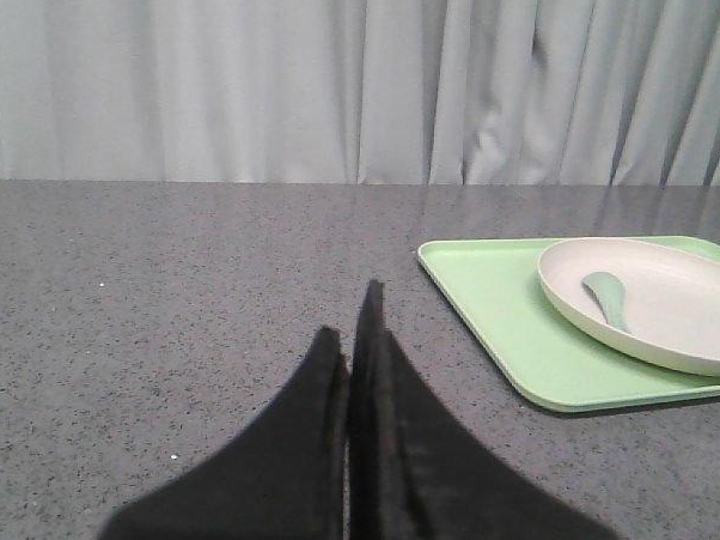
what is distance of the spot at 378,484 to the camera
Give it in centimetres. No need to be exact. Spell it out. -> Eight centimetres
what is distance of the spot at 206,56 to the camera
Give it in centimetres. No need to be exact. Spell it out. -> Seventy-one centimetres
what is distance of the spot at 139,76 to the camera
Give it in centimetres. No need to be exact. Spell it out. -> Seventy-one centimetres
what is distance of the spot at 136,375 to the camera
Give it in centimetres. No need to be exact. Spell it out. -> Forty-one centimetres
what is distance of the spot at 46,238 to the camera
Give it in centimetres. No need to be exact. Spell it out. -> Fifty-nine centimetres
